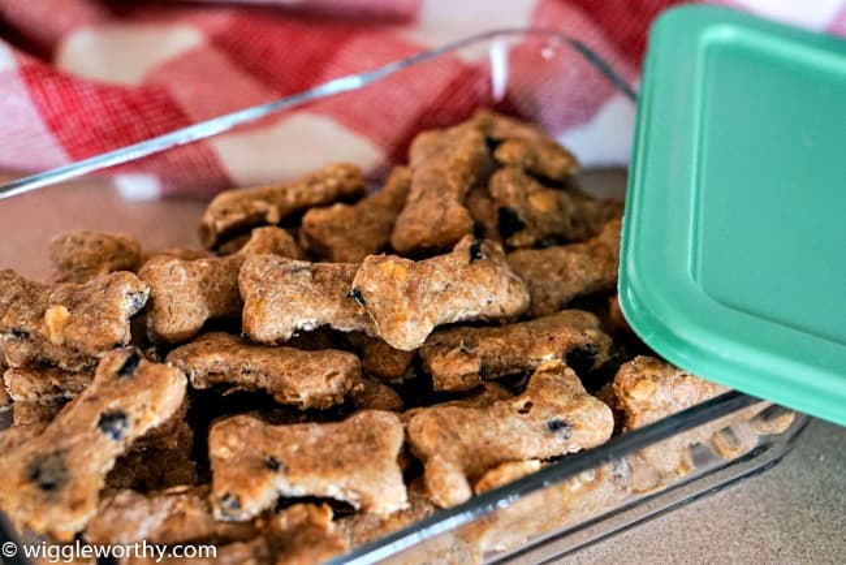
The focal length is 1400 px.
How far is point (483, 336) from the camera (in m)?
0.372
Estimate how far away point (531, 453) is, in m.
0.344
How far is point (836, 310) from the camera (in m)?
0.360
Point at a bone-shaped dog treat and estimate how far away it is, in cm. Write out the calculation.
Location: (506, 431)
Edge pixels: (418, 457), (600, 402)
Apparent size = √((600 − 418)² + (457 − 402)²) = 190 px
Real size ≈ 4.7 cm
Depth = focal length × real size / apparent size = 1400 × 4.7 / 190 = 34.6 cm
